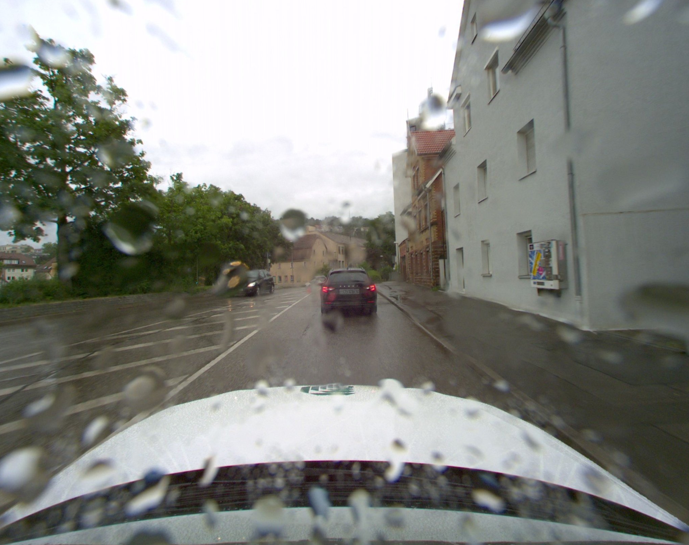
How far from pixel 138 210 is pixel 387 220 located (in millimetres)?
64439

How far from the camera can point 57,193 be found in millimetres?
12939

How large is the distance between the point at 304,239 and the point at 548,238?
7088 centimetres

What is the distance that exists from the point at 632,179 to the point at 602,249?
149 cm

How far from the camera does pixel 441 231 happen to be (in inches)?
743

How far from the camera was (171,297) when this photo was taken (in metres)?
15.8

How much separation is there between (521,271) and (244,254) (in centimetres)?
2359

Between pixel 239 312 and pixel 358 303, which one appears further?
pixel 239 312

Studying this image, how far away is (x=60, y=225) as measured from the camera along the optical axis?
12954 mm

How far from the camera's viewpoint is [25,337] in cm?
704

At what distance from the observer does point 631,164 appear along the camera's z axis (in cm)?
675

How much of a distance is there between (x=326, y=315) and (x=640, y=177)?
7.61 meters

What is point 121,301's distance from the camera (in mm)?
12988

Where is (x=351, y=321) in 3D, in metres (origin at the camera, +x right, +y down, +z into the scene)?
(0.16, 1.33, 9.24)

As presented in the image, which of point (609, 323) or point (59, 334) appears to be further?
point (59, 334)

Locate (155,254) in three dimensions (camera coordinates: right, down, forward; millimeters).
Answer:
(-9427, -903, 15629)

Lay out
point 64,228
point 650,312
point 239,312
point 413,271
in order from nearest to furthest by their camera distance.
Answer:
point 650,312 → point 239,312 → point 64,228 → point 413,271

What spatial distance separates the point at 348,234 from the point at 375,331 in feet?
118

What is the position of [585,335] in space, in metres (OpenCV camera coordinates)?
(4.34, 1.13, 6.34)

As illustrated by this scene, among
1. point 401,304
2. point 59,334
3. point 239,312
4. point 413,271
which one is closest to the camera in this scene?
point 59,334

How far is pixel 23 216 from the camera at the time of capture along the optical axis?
11.9 m

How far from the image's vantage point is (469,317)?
8809 millimetres
